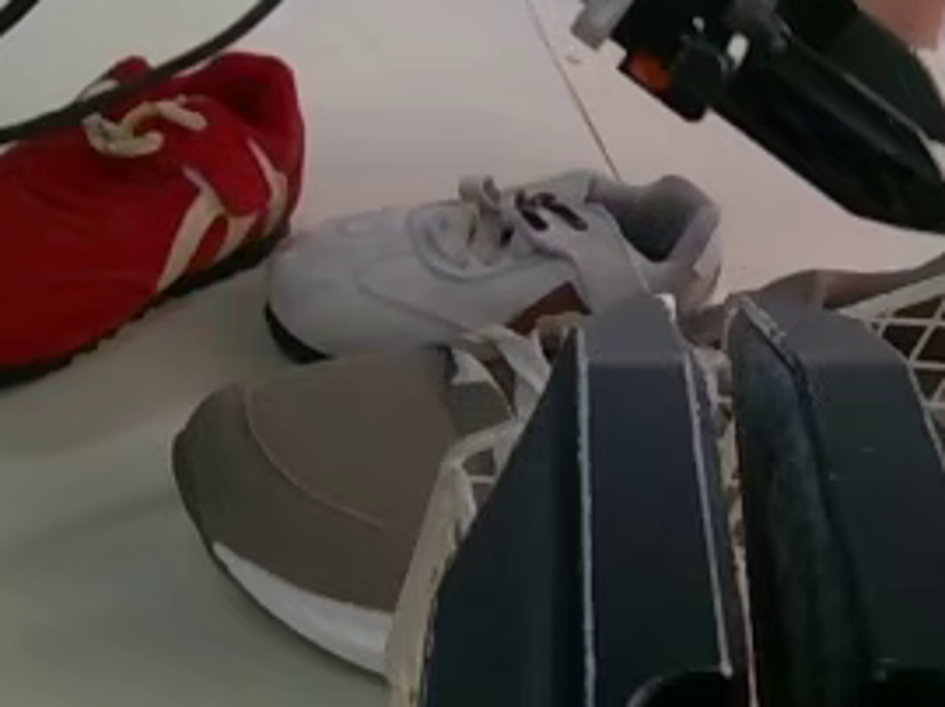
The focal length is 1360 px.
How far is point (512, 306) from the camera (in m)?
0.448
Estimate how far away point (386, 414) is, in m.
0.357
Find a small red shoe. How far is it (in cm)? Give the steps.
Pixel: (134, 208)
Opposite edges: (46, 139), (135, 318)
Span in pixels = sqrt((135 - 46)^2 + (318 - 139)^2) = 200 px
Physical span ≈ 6.5 cm
Depth = focal length * physical span / span in pixels = 1360 * 6.5 / 200 = 44.2 cm
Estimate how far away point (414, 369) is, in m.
0.377
